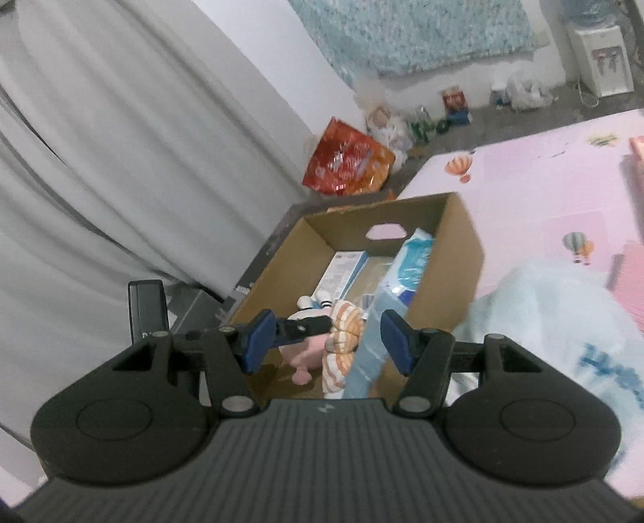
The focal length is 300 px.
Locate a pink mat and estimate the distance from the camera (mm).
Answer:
[543,193], 384 mm

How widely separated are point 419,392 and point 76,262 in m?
1.529

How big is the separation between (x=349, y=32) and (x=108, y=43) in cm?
138.8

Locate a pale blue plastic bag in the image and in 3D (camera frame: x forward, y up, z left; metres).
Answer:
[564, 334], at (0.170, -0.069, -0.183)

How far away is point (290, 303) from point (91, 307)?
1232 millimetres

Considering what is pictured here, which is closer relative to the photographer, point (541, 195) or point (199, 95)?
point (541, 195)

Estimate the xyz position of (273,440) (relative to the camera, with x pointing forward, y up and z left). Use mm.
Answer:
(46, -35, 9)

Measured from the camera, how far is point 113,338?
3.871ft

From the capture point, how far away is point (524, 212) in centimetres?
39.4

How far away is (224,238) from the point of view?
1.484 m

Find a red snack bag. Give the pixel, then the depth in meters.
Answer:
(346, 165), 1.625 meters

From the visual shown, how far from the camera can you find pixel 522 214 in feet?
1.294

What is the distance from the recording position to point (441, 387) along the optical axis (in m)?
0.063

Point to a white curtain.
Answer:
(121, 161)

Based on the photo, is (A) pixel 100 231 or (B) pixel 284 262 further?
(A) pixel 100 231

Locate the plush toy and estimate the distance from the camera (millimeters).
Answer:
(310, 350), 380 millimeters

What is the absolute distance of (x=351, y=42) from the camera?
154.6 centimetres

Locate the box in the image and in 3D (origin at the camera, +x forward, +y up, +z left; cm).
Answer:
(463, 258), at (32.6, -1.5, -16.1)

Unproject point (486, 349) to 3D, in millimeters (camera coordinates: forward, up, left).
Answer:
(80, -33, -50)

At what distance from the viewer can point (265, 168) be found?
1.705m

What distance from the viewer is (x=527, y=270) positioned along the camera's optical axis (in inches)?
9.12

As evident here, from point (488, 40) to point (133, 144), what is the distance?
1.905 metres

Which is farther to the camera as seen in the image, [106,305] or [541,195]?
[106,305]
